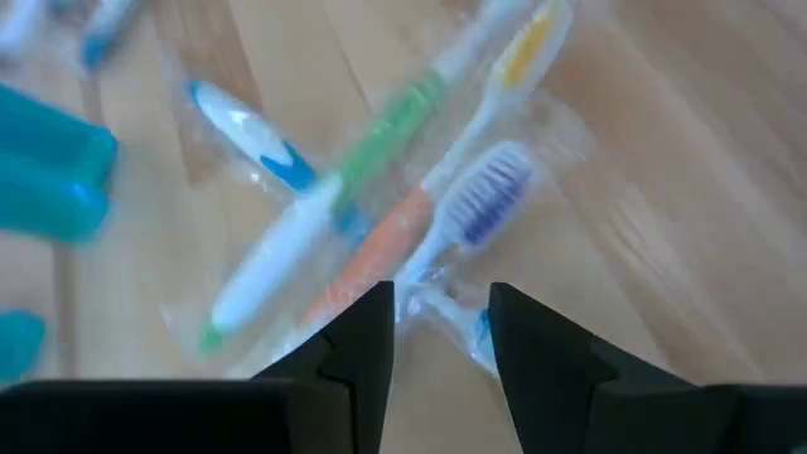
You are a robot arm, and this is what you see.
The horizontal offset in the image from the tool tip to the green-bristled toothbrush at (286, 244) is 5cm left.
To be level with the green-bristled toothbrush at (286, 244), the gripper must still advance 4cm.
